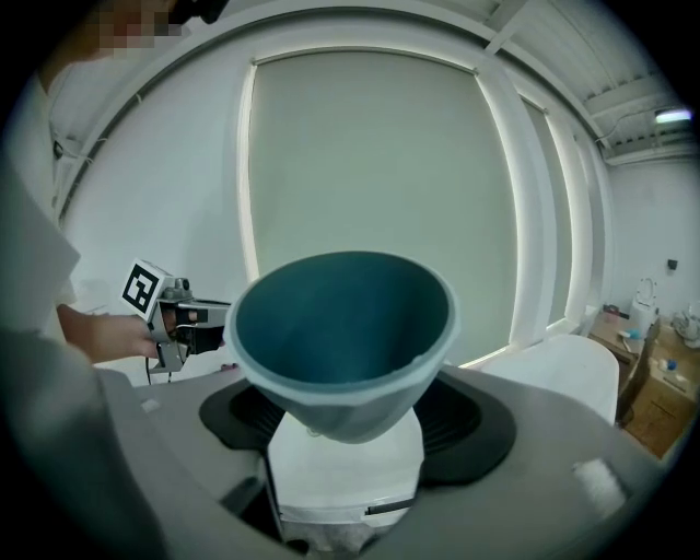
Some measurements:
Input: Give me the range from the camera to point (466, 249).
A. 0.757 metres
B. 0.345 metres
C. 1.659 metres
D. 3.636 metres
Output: A.
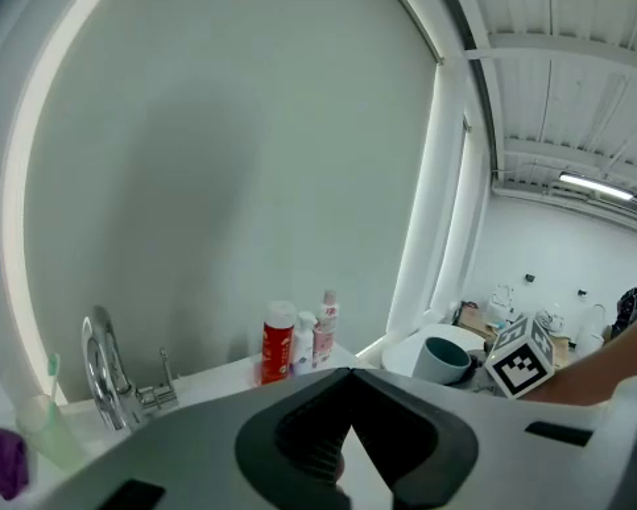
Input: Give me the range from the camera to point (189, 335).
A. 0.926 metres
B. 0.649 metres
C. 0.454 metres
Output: C.
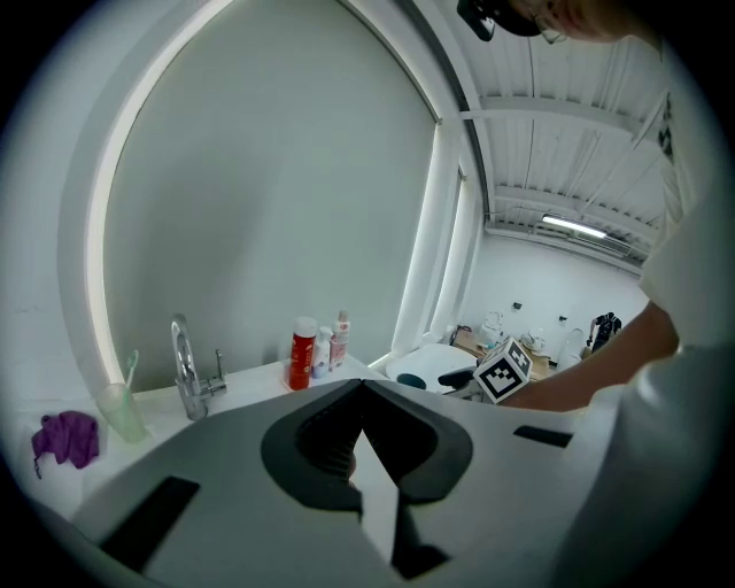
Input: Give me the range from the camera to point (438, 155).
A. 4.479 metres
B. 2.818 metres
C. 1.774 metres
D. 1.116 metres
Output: D.
